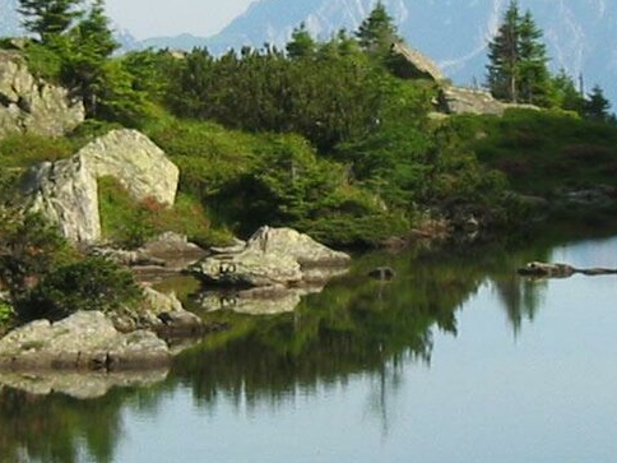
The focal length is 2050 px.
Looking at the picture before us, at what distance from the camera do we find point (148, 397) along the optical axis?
37.1m

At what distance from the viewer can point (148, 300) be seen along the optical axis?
150ft

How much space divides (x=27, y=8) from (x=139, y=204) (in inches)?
678

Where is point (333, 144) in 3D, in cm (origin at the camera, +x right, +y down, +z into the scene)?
(92, -317, 7502)

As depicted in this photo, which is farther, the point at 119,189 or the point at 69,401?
the point at 119,189

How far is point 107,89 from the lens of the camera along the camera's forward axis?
6833 centimetres

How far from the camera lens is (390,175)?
7268 cm

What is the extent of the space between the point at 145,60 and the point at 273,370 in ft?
117

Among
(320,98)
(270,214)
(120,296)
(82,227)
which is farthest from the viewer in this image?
(320,98)

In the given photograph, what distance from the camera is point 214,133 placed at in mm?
71256

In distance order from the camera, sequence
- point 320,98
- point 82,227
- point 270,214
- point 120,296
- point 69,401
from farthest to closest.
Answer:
point 320,98, point 270,214, point 82,227, point 120,296, point 69,401

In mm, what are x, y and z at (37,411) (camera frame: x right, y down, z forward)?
(-4679, 3110, 35792)

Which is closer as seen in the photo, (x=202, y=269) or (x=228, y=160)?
(x=202, y=269)

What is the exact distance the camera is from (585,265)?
61.1m

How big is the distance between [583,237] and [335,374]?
34159 millimetres

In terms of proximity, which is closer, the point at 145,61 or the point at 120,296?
the point at 120,296

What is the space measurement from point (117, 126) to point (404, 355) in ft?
79.3

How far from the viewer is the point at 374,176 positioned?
72.3 metres

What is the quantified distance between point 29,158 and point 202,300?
1066cm

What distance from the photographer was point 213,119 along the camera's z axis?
252 ft

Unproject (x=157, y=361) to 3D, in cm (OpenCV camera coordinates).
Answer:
(-296, 256, 4056)

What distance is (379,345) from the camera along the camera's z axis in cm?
4474

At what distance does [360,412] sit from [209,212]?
28166 millimetres
